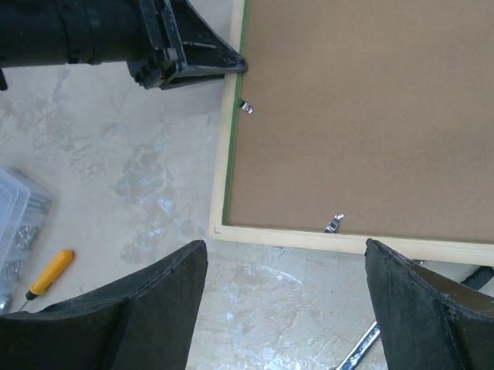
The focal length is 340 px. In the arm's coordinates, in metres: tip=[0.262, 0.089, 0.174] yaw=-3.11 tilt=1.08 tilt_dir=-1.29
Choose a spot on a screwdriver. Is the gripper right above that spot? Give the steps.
Screwdriver: pixel (62, 258)
Where the gripper would land: (363, 254)
Error right in the image ≈ -0.379 m
Error up in the image ≈ -0.003 m
Image right, in the arm's axes = (cos(yaw), sin(yaw)) = (cos(-3.11), sin(-3.11)) = (-1.000, -0.032)
Image up, in the arm's axes = (-sin(yaw), cos(yaw)) = (0.032, -1.000)
Move = error right × image right + error up × image up = -0.379 × (-1.000, -0.032) + (-0.003) × (0.032, -1.000) = (0.379, 0.015) m
Target = tip + move = (0.262, 0.089) + (0.379, 0.015) = (0.641, 0.104) m
Length of the move = √(0.379² + 0.015²) = 0.379 m
Lined up (within 0.02 m)? 0.379 ≥ 0.02, so no
